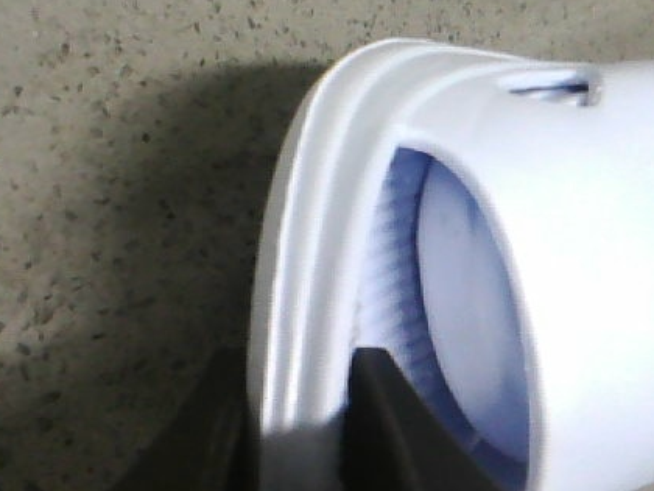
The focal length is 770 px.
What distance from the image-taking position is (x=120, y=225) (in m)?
0.155

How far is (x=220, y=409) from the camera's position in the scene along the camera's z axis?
0.305 ft

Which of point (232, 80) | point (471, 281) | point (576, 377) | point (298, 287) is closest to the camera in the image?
point (298, 287)

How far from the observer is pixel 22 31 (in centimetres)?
15.1

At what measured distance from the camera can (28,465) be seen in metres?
0.134

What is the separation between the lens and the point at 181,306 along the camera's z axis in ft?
0.524

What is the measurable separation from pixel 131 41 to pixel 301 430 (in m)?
0.105

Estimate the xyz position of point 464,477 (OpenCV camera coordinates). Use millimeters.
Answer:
(14, 24, 83)

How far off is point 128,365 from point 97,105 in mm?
54

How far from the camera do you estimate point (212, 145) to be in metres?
0.175

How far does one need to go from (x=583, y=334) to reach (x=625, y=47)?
0.243 meters

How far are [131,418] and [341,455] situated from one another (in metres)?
0.059

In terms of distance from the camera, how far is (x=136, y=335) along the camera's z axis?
15.2cm

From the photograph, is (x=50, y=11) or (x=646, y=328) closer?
(x=646, y=328)

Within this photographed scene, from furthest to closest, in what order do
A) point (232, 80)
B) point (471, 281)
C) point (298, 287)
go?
point (232, 80) → point (471, 281) → point (298, 287)

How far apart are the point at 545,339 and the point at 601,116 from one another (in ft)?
0.147

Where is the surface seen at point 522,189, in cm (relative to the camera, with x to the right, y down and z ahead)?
(3.2, -0.9, 12.5)

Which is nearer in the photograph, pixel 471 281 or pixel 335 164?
pixel 335 164

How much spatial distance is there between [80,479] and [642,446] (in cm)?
9.7

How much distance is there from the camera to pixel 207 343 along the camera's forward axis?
0.162 metres

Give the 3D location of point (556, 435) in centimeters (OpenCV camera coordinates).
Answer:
(3.5, 2.9, 12.3)

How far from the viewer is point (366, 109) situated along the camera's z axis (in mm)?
121
